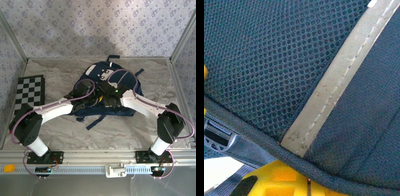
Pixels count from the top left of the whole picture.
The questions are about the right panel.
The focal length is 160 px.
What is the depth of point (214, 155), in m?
0.18
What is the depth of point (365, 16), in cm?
7.5
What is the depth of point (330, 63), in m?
0.07
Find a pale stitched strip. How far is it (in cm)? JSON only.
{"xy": [339, 77], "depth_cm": 7.3}
